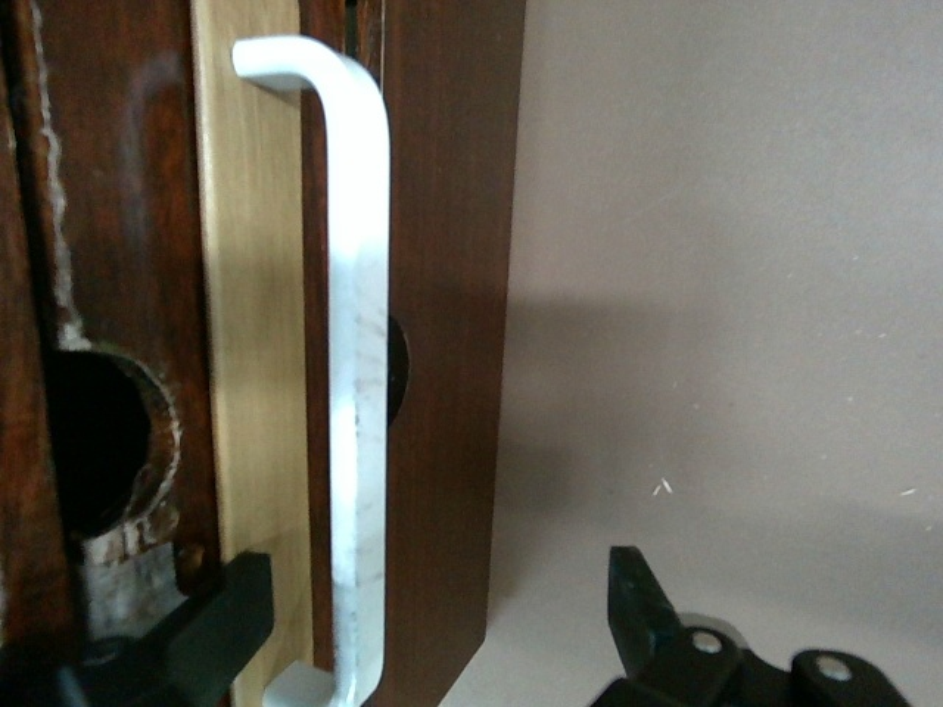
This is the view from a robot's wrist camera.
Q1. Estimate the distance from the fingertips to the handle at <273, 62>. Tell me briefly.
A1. Distance from the fingertips to the handle at <273, 62>: 13.6 cm.

